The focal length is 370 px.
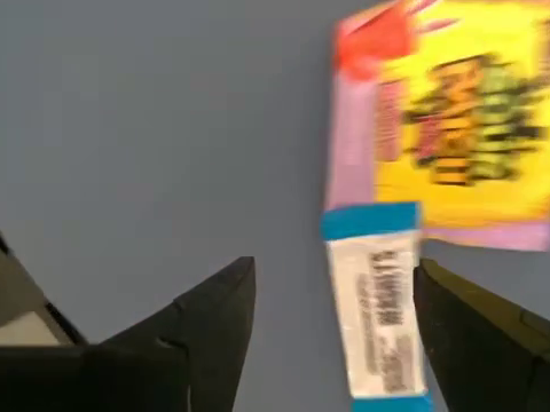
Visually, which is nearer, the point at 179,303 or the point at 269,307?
the point at 179,303

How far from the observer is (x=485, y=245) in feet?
0.41

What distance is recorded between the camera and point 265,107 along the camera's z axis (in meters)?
0.13

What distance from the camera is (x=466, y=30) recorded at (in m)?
0.10

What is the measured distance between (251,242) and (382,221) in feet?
0.16

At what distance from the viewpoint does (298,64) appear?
12.2cm

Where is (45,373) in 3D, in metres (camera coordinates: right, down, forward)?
(-0.022, 0.016, 0.036)

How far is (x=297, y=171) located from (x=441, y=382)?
0.08m

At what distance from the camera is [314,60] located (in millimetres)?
121

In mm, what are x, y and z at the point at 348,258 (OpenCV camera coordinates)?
(27, 19, 133)

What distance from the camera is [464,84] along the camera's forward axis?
0.11 meters

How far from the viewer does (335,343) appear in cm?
15.0

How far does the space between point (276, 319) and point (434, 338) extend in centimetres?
7.6

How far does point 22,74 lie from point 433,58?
0.14 metres

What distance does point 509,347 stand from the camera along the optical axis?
0.06 m

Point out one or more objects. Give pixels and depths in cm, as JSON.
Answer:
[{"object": "blue-and-white bar", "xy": [375, 308], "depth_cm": 13.7}, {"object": "yellow packet", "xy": [472, 126], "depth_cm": 10.9}]

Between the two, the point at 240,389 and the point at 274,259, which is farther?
the point at 240,389

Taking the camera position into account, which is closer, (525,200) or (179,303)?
(179,303)
